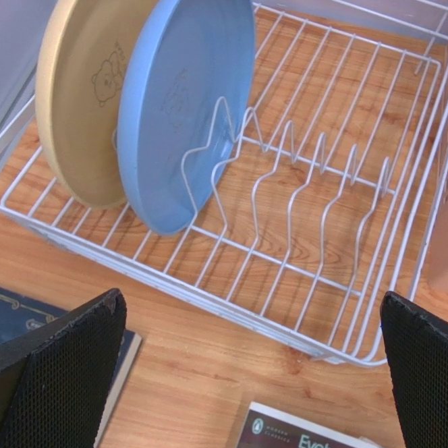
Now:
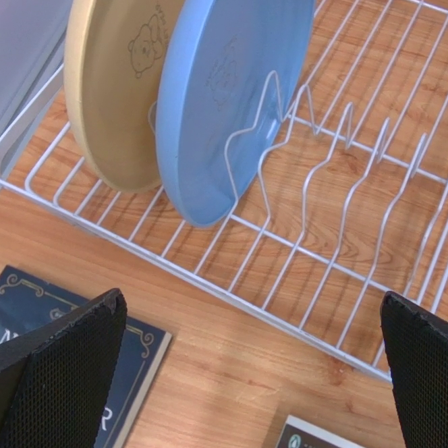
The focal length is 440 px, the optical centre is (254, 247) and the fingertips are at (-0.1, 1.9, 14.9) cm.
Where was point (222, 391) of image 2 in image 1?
[191, 387]
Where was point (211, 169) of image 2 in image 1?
[171, 185]
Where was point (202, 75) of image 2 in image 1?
[156, 100]
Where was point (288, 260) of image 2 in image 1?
[244, 264]
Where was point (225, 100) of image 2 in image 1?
[180, 123]
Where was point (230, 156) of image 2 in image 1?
[187, 171]
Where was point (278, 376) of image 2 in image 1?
[242, 370]
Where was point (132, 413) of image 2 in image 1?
[106, 412]
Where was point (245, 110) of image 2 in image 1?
[200, 132]
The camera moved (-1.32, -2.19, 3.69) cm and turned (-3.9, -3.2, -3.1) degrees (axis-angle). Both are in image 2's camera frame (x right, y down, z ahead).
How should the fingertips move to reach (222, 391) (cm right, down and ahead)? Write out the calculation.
Match in image 1: (191, 387)
Lens distortion: small
With the camera's turn undone = (191, 387) rotated by (3.9, 3.2, 3.1) degrees = (210, 351)
Disparity in y = 351 - 391 = -40 px
Pixels from centre = 351 - 247 = 104 px
Depth = (focal length * move down - pixels from centre * move ahead) / disparity = (440 * (-2.19) - 104 * 3.69) / (-40) = (-963.6 - 383.76) / (-40) = -1347.36 / (-40) = 33.7 cm
Right of the camera = (x - centre x) * depth / focal length = (222 - 254) * 33.7 / 440 = -2.5 cm
Down from the camera = (y - centre y) * depth / focal length = (391 - 247) * 33.7 / 440 = 11.0 cm
From the fingertips = (right, down, depth) - fingertips = (-2.5, 11.0, 33.7) - (-0.1, 1.9, 14.9) = (-2.4, 9.1, 18.8) cm
Is that point where the fingertips would close? no
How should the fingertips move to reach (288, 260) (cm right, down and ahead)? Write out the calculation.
Match in image 1: (244, 264)
Lens distortion: small
With the camera's turn undone = (244, 264) rotated by (3.9, 3.2, 3.1) degrees = (268, 234)
Disparity in y = 234 - 260 = -26 px
Pixels from centre = 234 - 247 = -13 px
Depth = (focal length * move down - pixels from centre * move ahead) / disparity = (440 * (-2.19) - (-13) * 3.69) / (-26) = (-963.6 - (-47.97)) / (-26) = -915.63 / (-26) = 35.2 cm
Right of the camera = (x - centre x) * depth / focal length = (288 - 254) * 35.2 / 440 = 2.7 cm
Down from the camera = (y - centre y) * depth / focal length = (260 - 247) * 35.2 / 440 = 1.0 cm
From the fingertips = (right, down, depth) - fingertips = (2.7, 1.0, 35.2) - (-0.1, 1.9, 14.9) = (2.8, -0.9, 20.3) cm
Is that point where the fingertips would close? no
